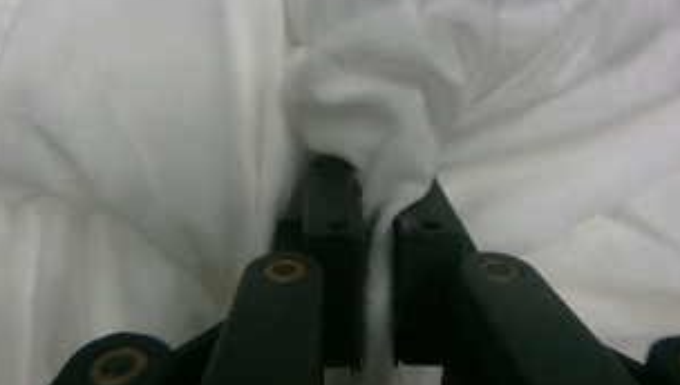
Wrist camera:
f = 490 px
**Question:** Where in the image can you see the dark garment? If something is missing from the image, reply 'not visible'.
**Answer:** not visible

**Question:** what depth is point (350, 1) at
**Answer:** 132 mm.

**Question:** Would you say point (560, 198) sits under 81 mm away from the camera?
**Answer:** No.

**Question:** Any white garment in view?
**Answer:** Yes.

